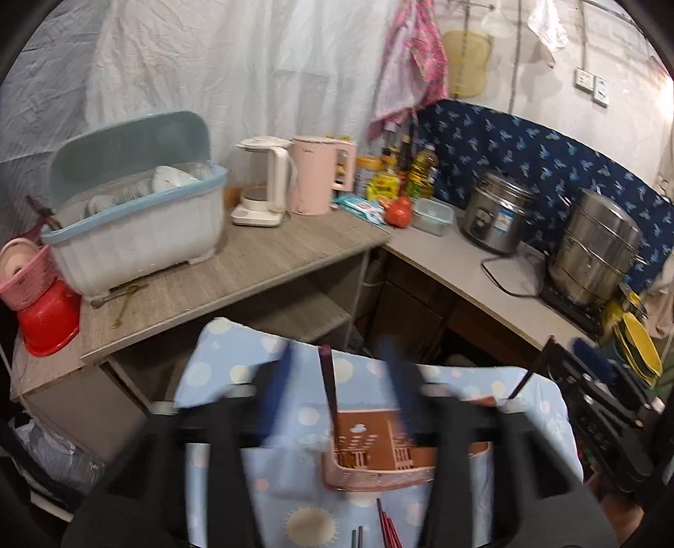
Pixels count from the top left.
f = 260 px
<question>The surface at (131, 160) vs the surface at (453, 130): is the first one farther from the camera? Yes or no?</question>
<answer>No.</answer>
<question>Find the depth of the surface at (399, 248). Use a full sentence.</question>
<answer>The camera's distance to the surface at (399, 248) comes out to 739 mm.</answer>
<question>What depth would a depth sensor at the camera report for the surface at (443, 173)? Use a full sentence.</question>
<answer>Along the camera's viewing axis, the surface at (443, 173) is 1146 mm out.</answer>
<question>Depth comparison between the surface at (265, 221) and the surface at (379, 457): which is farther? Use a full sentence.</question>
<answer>Between the surface at (265, 221) and the surface at (379, 457), the one lying at greater depth is the surface at (265, 221).</answer>
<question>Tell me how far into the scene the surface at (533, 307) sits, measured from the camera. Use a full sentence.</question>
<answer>The distance between the lens and the surface at (533, 307) is 584 mm.</answer>
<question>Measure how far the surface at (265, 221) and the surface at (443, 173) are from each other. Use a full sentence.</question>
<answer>The surface at (265, 221) and the surface at (443, 173) are 936 mm apart.</answer>
